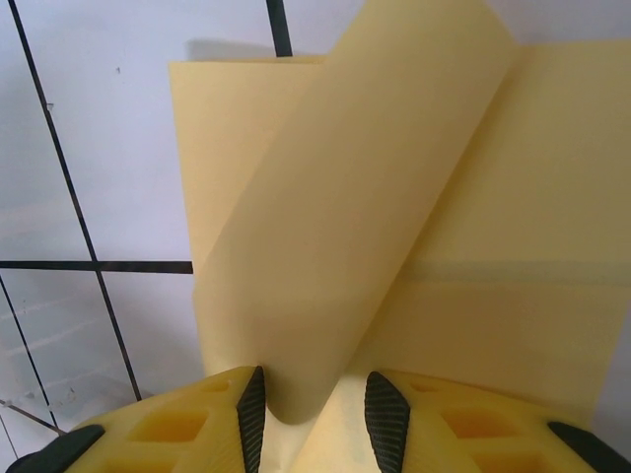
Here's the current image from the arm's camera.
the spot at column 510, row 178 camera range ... 6.3 cm
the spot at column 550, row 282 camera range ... 6.5 cm
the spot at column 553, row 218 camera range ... 6.2 cm
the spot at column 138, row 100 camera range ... 10.5 cm
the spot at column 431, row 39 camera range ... 6.3 cm
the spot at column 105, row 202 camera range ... 12.7 cm
